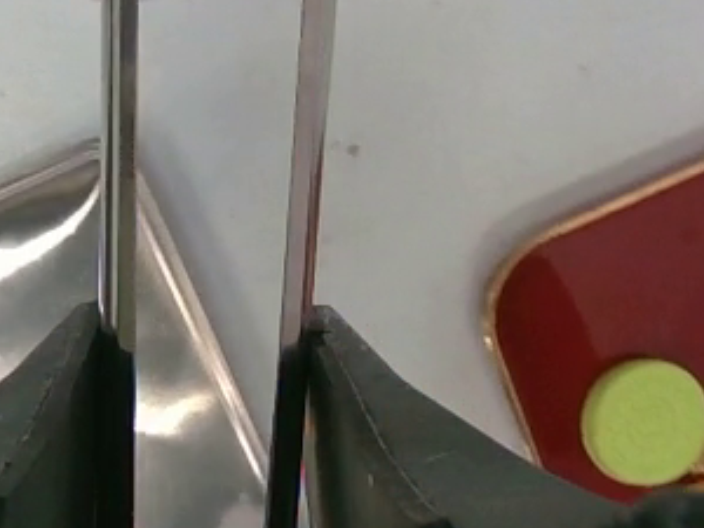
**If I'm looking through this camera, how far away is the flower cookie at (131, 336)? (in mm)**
no flower cookie in this image

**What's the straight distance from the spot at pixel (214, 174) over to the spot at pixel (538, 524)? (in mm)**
244 millimetres

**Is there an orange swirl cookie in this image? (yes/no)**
no

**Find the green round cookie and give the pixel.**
(644, 418)

